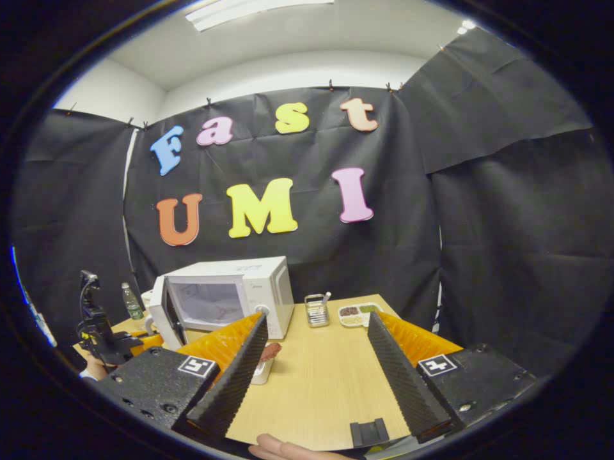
The spot at (336, 384) — depth? Round it. Answer in a sentence. -> The estimated depth of the spot at (336, 384) from the camera is 13 in.
Does the camera see the spot at (220, 142) from a shorter distance than the spot at (283, 362)? (Y/N) -> N.
What's the camera depth reading for the spot at (467, 284)? Round it. Answer in a sentence. -> The depth at the spot at (467, 284) is 28 in.
Please tell me the depth of the spot at (240, 236) as seen from the camera. Round it. Answer in a sentence. -> The camera sees the spot at (240, 236) at a depth of 41 in.
Can you estimate how far the spot at (283, 362) is from the spot at (358, 386)? Round it. Answer in a sentence. -> From the spot at (358, 386) to the spot at (283, 362) it is 9 in.
So how far away from us is the spot at (252, 226) in this picture? Round it. Answer in a sentence. -> Seen from the camera, the spot at (252, 226) lies at a depth of 41 in.
If you stretched a string from the spot at (220, 142) straight to the spot at (240, 236), how long would it be? Round it. Answer in a sentence. -> The Euclidean distance from the spot at (220, 142) to the spot at (240, 236) measures 26 in.
Depth reading at the spot at (358, 386)? Round it. Answer in a sentence. -> Looking through the camera, the spot at (358, 386) is about 12 in away.
